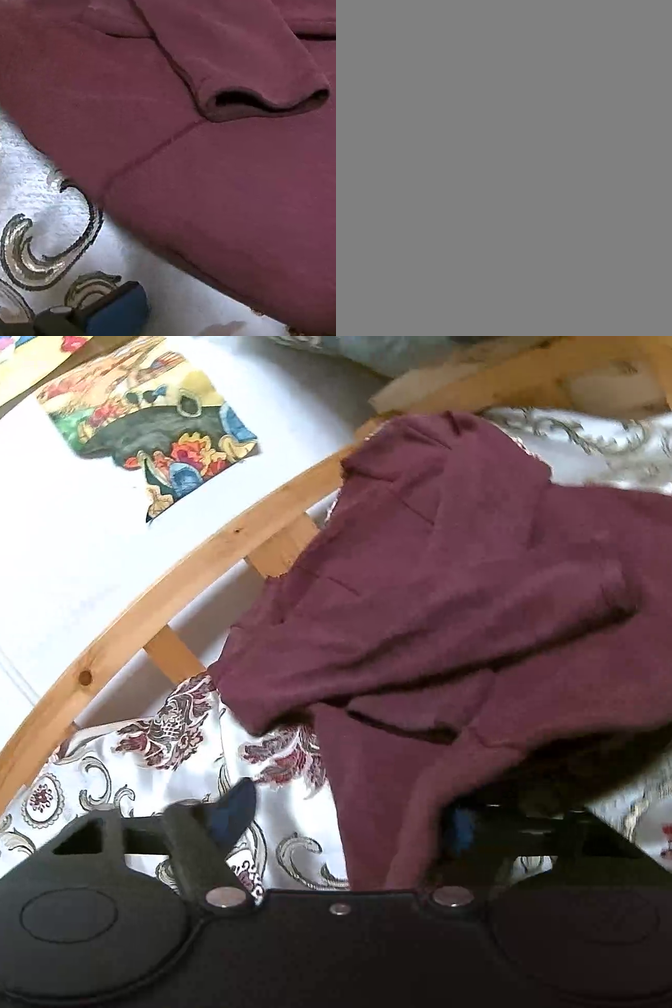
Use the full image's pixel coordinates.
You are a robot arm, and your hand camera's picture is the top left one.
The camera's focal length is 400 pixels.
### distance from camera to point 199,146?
0.213m.

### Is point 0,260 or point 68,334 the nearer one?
Point 68,334.

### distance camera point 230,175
0.195m.

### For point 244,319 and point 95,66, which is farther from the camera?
Point 95,66.

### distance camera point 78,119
0.221m.

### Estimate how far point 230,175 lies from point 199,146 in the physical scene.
0.027m.

